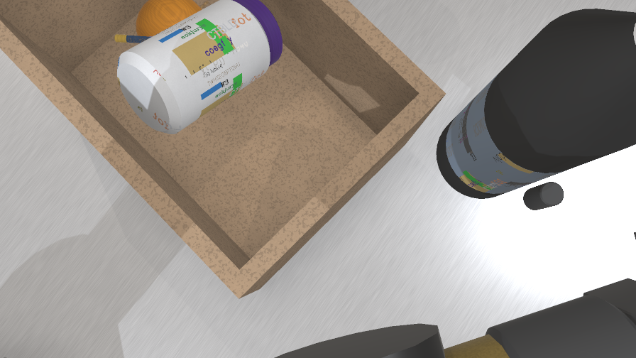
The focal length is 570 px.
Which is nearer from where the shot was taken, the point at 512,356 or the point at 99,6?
the point at 512,356

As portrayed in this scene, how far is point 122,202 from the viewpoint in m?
0.55

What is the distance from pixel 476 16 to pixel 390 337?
427 millimetres

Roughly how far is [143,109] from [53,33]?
0.15 m

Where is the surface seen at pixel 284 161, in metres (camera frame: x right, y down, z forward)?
(-0.032, -0.017, 0.557)

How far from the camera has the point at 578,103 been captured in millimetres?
310

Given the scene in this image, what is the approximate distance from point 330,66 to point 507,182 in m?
0.18

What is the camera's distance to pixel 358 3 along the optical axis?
0.59 m

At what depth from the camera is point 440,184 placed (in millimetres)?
560

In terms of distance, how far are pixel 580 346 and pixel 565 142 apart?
139 millimetres

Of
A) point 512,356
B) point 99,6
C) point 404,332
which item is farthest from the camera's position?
point 99,6

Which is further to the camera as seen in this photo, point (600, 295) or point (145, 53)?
point (145, 53)

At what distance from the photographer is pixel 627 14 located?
29.4 centimetres

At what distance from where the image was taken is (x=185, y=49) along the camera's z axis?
0.40 metres

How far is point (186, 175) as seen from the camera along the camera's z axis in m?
0.55

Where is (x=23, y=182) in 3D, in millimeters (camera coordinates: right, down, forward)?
(-288, 4, 552)

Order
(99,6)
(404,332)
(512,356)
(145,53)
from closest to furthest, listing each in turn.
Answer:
(512,356), (404,332), (145,53), (99,6)

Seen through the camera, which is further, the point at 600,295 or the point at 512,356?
the point at 600,295

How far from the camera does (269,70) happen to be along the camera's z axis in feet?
1.87

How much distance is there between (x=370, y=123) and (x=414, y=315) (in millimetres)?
188

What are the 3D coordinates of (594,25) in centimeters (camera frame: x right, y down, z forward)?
(14.8, -8.2, 30.3)

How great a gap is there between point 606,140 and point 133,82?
31.1cm

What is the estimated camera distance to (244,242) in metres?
0.54
